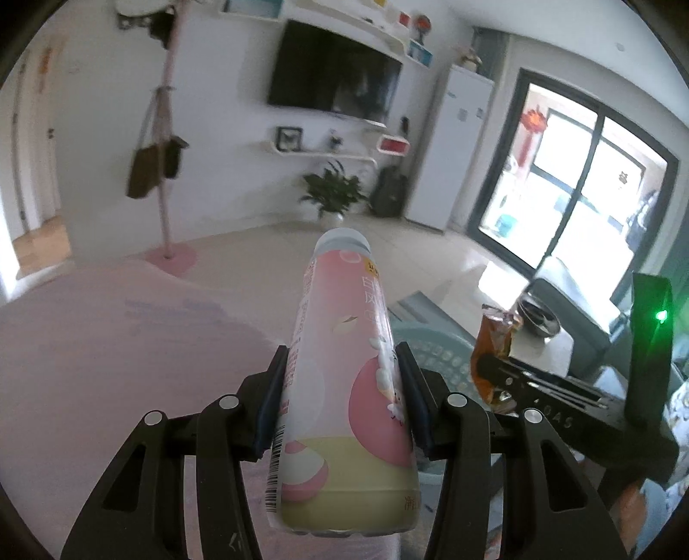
* **depth to the spot at (521, 245):** 277 centimeters.
* **3D distance between the spot at (534, 217) and the spot at (420, 267):** 217 centimeters.
* **further back: the spot at (534, 217) or the spot at (374, 97):** The spot at (534, 217).
* **depth of the spot at (228, 88):** 111 centimeters.
* **depth to the spot at (420, 267):** 195 centimeters.
* **nearer the camera, the spot at (302, 218) or the spot at (130, 315):** The spot at (130, 315).
